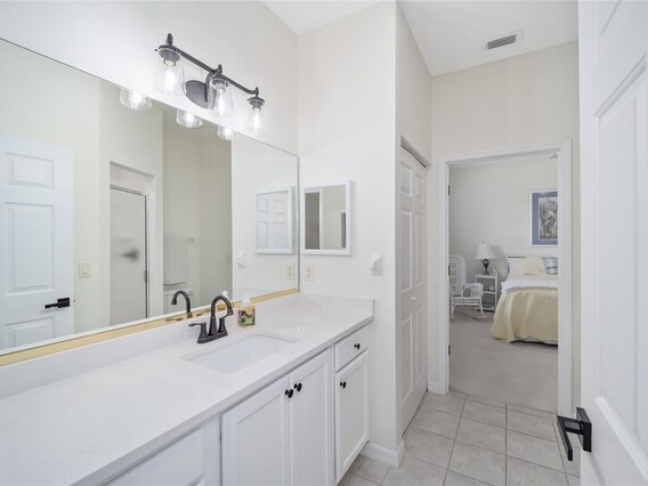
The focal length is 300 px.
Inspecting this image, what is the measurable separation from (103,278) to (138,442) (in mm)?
728

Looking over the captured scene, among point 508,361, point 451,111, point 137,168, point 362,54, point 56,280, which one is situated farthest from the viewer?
point 508,361

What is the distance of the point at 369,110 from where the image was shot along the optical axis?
1.91m

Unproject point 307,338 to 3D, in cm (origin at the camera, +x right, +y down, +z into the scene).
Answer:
(-8, 46, 147)

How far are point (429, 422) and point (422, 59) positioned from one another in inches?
113

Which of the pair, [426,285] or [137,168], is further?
[426,285]

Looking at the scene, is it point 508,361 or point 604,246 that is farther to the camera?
point 508,361

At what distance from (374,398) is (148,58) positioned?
2163 mm

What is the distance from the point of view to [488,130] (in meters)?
2.48

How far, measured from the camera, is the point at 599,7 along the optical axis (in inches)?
24.8

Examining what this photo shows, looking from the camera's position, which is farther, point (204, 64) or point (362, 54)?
point (362, 54)

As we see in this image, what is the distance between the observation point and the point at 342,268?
2026mm

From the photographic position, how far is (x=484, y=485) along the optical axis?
1635 millimetres

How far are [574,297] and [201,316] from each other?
256 cm

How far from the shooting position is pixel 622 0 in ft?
1.70

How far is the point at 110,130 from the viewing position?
1.25 m

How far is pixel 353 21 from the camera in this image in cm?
198

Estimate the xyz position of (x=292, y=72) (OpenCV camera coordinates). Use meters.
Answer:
(-0.22, -1.24, 2.19)

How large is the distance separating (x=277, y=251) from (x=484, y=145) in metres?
1.95

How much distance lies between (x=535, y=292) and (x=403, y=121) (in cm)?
312

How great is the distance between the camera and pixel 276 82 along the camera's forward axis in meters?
2.05

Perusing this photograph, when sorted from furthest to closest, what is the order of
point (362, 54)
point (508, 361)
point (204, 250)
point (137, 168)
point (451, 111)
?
1. point (508, 361)
2. point (451, 111)
3. point (362, 54)
4. point (204, 250)
5. point (137, 168)

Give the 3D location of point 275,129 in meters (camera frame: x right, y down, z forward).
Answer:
(-0.32, -0.76, 2.04)
